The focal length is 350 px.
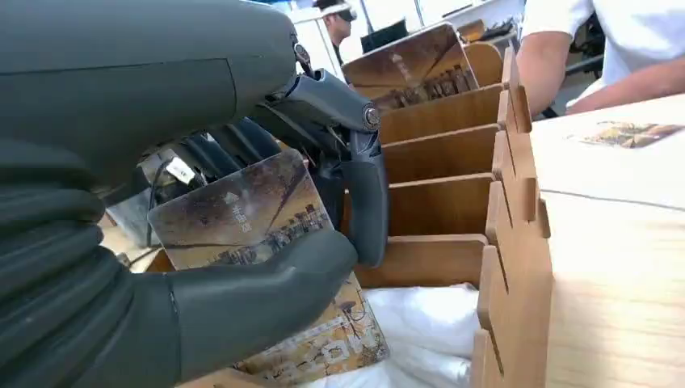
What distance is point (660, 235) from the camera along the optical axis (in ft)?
0.703

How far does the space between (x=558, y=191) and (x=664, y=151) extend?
0.091m

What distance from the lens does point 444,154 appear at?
0.178 m

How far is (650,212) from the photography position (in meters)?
0.238

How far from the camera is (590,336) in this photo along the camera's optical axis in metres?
0.164

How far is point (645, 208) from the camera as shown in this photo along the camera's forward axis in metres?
0.242

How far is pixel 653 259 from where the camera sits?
0.198 metres

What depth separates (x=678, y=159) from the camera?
0.280 metres

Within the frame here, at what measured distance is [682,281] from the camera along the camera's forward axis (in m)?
0.178

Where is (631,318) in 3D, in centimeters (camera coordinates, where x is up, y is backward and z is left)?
(-5.9, -16.7, -14.0)

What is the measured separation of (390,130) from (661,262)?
170mm

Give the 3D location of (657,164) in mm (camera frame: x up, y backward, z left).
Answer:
(26, -284, -258)

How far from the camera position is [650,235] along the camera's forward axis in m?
0.217

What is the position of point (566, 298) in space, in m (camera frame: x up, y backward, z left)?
(-0.056, -0.191, -0.124)
